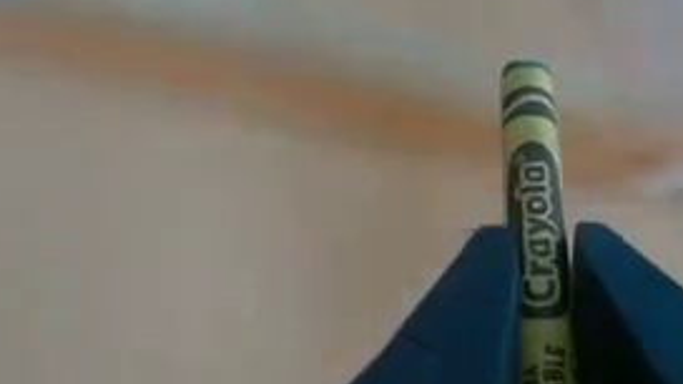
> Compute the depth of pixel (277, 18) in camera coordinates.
Pixel (277, 18) sits about 7.3 inches away.
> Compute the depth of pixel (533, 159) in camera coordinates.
Pixel (533, 159) sits about 4.2 inches away.
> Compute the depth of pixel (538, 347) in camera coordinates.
Pixel (538, 347) sits about 3.4 inches away.
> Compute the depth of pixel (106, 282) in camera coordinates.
Pixel (106, 282) sits about 5.6 inches away.
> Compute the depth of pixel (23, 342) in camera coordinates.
Pixel (23, 342) sits about 5.2 inches away.
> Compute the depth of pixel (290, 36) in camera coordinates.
Pixel (290, 36) sits about 7.3 inches away.
